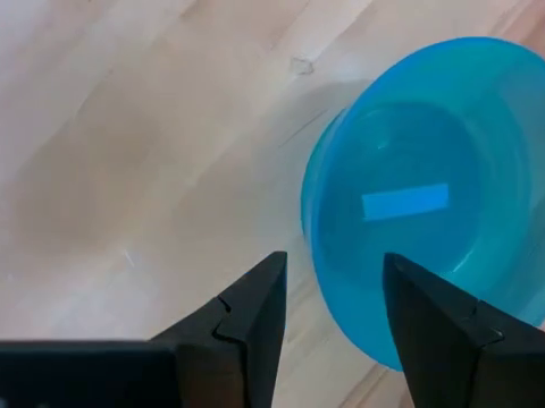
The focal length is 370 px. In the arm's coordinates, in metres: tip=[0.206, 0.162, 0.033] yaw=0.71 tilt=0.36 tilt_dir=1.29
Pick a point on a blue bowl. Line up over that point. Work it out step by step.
Blue bowl: pixel (450, 180)
Spot straight below the gripper: (297, 235)
Error right in the image ~ 0.077 m
Error up in the image ~ 0.021 m
Image right, in the arm's axes = (cos(yaw), sin(yaw)) = (cos(0.71), sin(0.71)) = (0.758, 0.652)
Image up, in the arm's axes = (-sin(yaw), cos(yaw)) = (-0.652, 0.758)
Move = error right * image right + error up * image up = 0.077 * (0.758, 0.652) + 0.021 * (-0.652, 0.758) = (0.045, 0.066) m
Target = tip + move = (0.206, 0.162) + (0.045, 0.066) = (0.251, 0.228) m
Distance to move = sqrt(0.045**2 + 0.066**2) = 0.080 m
Lined up already (within 0.02 m)? 0.080 >= 0.02, so no
